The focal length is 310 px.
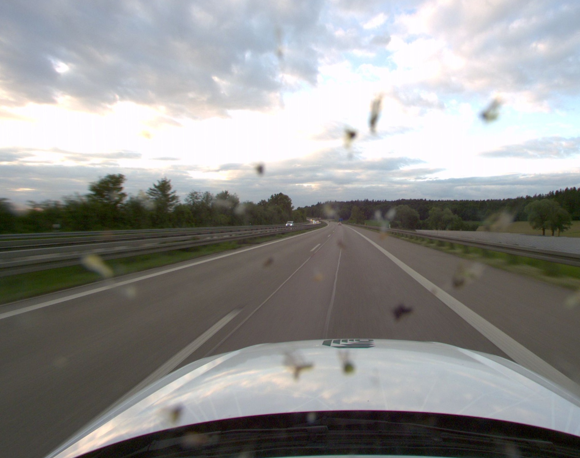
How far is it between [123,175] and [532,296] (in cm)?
4491

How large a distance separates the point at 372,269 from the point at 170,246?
925 cm

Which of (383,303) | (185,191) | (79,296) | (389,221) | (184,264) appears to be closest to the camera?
(383,303)

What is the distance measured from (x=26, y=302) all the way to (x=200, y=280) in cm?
327

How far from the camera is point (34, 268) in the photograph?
8.89 metres

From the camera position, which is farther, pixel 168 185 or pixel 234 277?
pixel 168 185

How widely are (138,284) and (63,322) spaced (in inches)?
118

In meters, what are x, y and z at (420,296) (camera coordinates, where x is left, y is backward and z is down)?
(-2.60, -5.90, 1.34)

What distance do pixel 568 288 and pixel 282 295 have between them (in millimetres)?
6119

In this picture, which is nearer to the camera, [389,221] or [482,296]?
[482,296]

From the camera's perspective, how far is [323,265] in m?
10.8

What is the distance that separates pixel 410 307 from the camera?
515cm

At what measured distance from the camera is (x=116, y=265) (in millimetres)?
11804

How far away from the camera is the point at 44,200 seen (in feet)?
110

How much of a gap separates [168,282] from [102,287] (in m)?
1.39

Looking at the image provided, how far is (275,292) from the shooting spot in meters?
6.94

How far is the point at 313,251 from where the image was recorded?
16468 mm

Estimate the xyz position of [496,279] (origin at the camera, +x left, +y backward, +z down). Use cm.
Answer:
(-519, -712, 128)

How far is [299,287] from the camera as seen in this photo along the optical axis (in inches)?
290

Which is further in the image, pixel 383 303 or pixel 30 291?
pixel 30 291

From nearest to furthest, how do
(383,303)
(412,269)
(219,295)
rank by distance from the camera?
(383,303)
(219,295)
(412,269)

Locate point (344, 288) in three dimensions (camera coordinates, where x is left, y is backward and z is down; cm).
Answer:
(-128, -699, 133)

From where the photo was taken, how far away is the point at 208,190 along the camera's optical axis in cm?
6796
